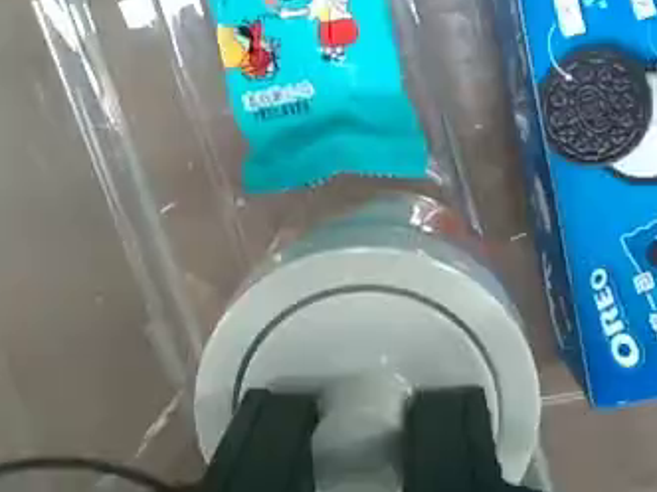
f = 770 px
What's the camera's distance to the metal lid at (369, 366)? [m] 0.168
Quick one: depth of the spot at (345, 372)? [m] 0.169
Let me know the depth of the spot at (153, 261). [m] 0.356
